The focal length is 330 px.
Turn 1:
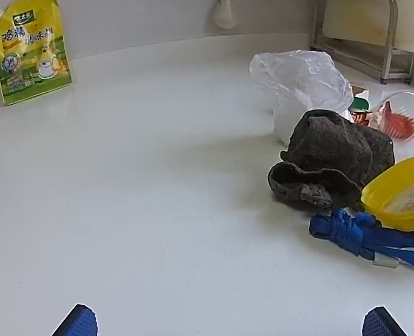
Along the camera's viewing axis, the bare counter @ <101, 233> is 22.2 cm out.
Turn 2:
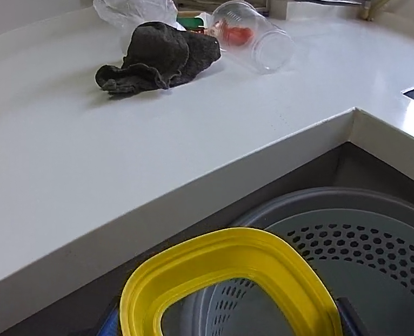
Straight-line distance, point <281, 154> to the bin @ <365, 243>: 15.4 cm.
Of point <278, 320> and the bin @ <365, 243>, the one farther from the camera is point <278, 320>.
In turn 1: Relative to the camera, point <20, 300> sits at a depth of 17.2 cm.
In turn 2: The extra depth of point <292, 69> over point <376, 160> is 6.4 cm.
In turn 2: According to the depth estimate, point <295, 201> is 27.4 cm from the camera.
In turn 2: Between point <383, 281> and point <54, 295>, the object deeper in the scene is point <383, 281>.
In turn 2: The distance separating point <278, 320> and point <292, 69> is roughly 30.2 cm.
